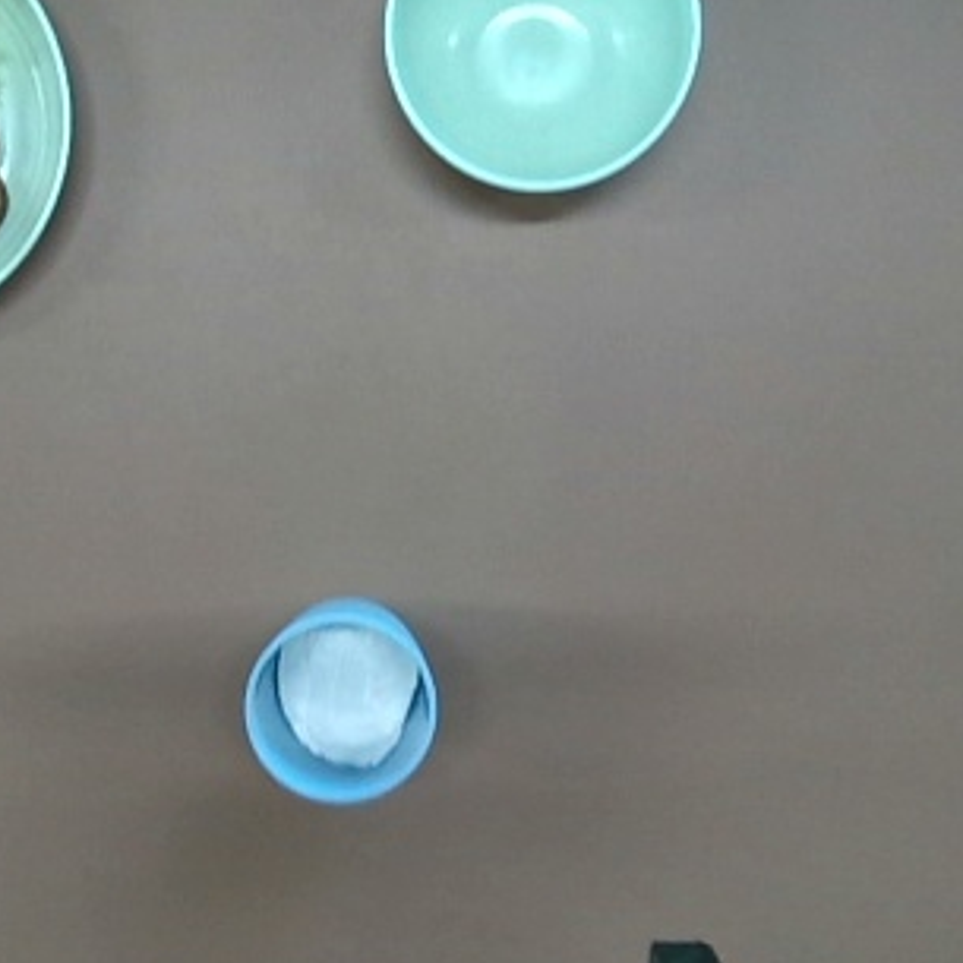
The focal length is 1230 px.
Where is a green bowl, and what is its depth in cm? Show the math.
Pixel: (544, 14)
Edge pixels: (386, 29), (699, 29)
Apparent size = 699 − 386 = 313 px
Actual size ≈ 13.4 cm
Distance = focal length × actual size ÷ apparent size = 1230 × 13.4 ÷ 313 = 52.7 cm
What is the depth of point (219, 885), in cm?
61.6
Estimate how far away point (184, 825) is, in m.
0.613
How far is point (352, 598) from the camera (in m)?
0.600
